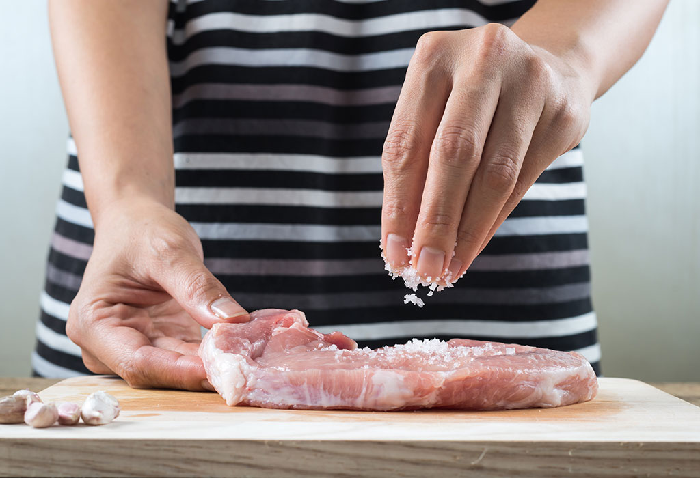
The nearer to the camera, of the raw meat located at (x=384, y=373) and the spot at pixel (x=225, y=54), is the raw meat located at (x=384, y=373).
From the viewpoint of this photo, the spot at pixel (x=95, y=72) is 0.630m away.
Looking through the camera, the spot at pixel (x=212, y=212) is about 0.696m away.
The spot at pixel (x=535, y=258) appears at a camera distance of 0.692m.
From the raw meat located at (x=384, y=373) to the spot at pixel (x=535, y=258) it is 0.243m.
